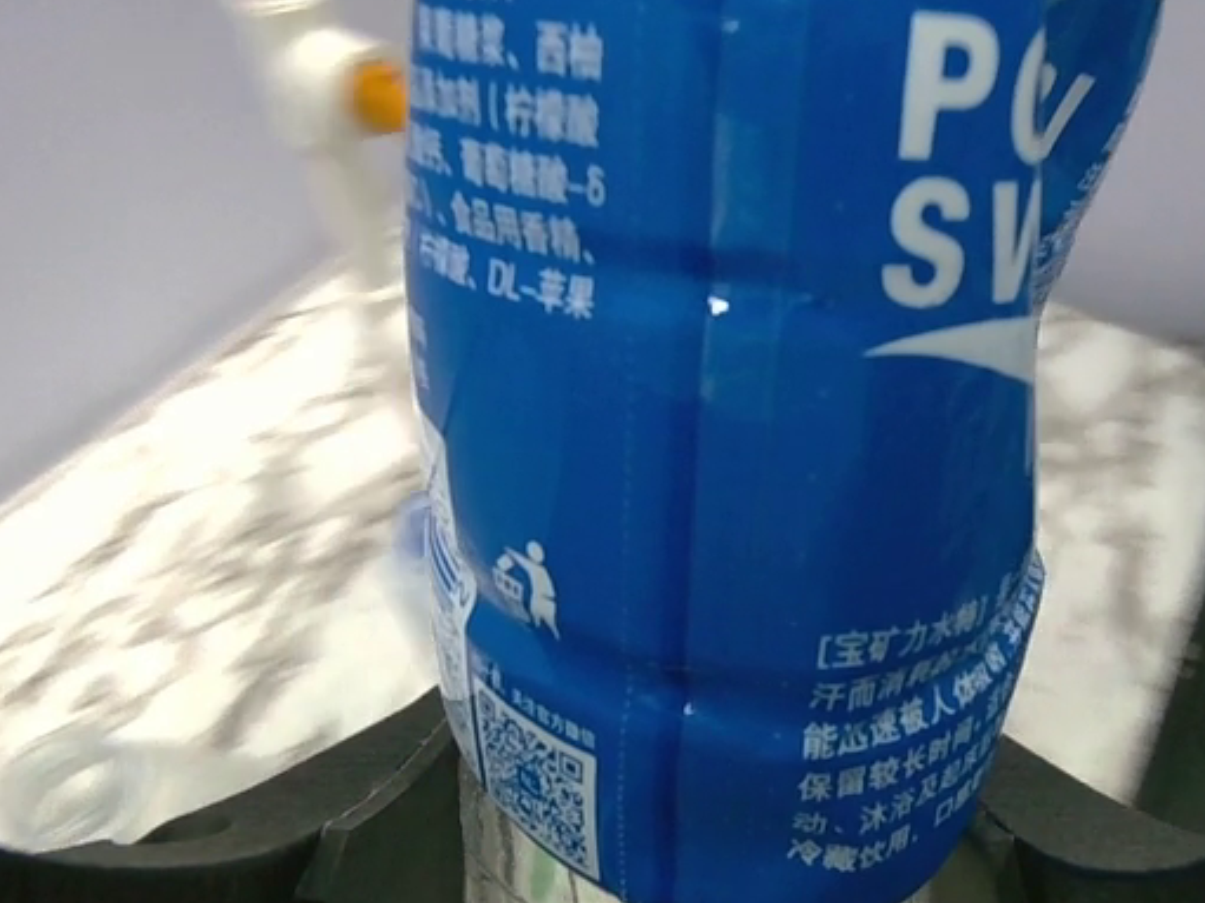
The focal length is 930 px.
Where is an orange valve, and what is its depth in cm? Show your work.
Location: (378, 86)
Edge pixels: (377, 60), (377, 133)
Apparent span = 133 - 60 = 73 px
Actual span ≈ 2.9 cm
Depth = focal length × actual span / apparent span = 930 × 2.9 / 73 = 36.9 cm
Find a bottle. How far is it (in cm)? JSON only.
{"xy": [743, 215], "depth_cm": 5.5}
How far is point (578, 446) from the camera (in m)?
0.062
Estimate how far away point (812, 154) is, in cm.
5.4
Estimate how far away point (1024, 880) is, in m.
0.063
